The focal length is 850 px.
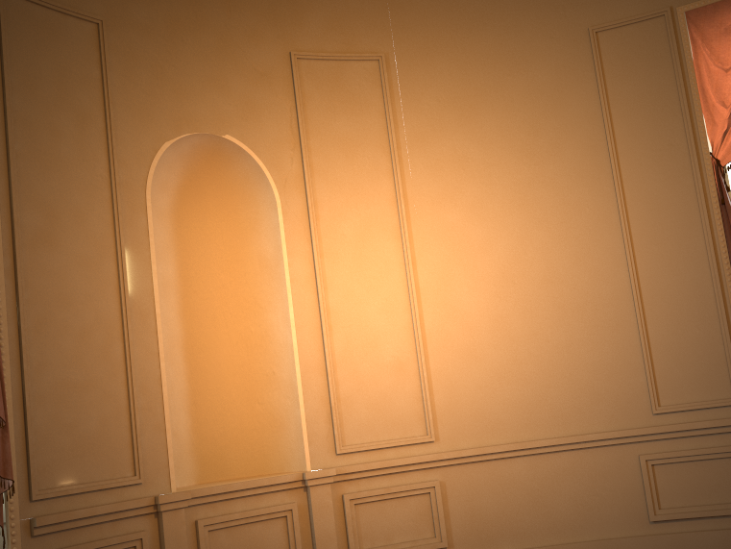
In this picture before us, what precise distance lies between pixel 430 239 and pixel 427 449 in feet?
4.83

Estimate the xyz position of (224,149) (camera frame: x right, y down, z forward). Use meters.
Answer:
(-0.96, -0.84, 5.80)

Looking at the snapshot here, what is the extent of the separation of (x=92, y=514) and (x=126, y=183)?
1947mm

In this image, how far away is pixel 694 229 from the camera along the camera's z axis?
588 centimetres

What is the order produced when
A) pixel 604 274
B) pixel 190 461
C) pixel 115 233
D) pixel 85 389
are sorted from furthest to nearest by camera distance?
pixel 604 274 > pixel 190 461 > pixel 115 233 > pixel 85 389

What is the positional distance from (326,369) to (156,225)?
148cm

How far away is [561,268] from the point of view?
607 cm

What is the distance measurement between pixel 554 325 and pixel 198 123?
9.21 ft

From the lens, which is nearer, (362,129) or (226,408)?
(226,408)

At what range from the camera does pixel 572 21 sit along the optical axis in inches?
249

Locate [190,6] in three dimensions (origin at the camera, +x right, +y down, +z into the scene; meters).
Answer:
(-1.17, -1.79, 5.76)

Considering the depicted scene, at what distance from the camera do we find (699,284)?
5.83 m

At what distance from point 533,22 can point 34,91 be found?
358 centimetres

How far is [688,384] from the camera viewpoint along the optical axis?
5.77m

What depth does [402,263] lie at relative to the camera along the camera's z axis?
19.7 feet

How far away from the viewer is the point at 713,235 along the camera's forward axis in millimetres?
5826

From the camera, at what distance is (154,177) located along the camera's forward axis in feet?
18.4

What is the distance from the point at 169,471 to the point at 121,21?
279 cm

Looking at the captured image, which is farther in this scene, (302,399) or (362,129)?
(362,129)

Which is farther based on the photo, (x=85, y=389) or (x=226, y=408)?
(x=226, y=408)

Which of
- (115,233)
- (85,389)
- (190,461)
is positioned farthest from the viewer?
(190,461)

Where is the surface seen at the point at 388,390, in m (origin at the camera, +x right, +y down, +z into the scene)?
(0.16, 0.80, 5.81)

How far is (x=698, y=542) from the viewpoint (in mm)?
5595
